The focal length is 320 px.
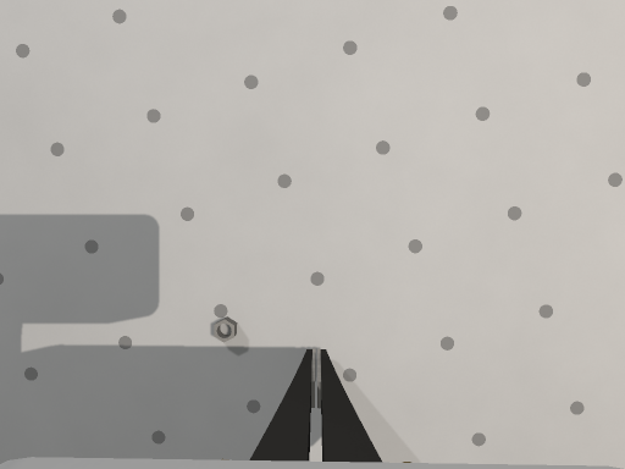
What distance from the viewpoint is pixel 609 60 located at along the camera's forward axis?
152 mm

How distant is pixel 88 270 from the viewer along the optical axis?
158 mm

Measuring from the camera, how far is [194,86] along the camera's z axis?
0.507ft

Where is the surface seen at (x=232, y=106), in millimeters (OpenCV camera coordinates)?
(-38, -61, 155)

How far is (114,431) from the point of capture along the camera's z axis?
16.0 cm

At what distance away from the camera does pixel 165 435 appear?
0.523 feet

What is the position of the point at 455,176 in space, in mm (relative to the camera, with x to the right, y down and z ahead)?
(68, -28, 154)

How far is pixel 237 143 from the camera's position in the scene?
0.15 m

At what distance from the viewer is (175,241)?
0.16m

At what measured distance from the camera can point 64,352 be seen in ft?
0.52

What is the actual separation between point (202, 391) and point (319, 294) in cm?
7.5
